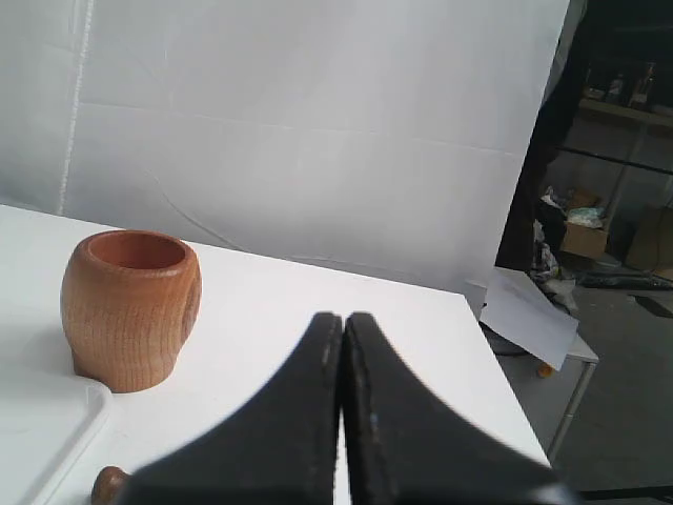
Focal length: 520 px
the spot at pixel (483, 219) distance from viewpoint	0.795 m.
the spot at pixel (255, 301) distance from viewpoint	0.604 m.
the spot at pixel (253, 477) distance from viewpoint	0.054 m.
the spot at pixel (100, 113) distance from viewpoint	0.760 m.
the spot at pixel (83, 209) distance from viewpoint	0.808 m.
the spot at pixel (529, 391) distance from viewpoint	1.029 m.
